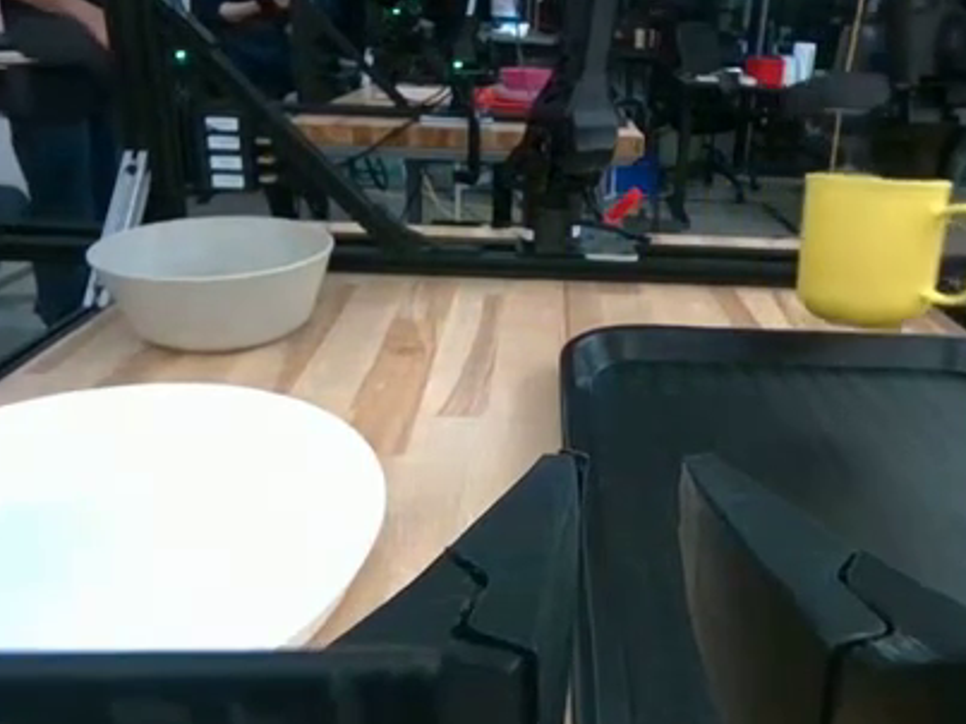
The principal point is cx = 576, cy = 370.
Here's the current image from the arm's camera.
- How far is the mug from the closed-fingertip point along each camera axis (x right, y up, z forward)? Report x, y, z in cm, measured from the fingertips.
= (16.6, 10.5, 34.6)
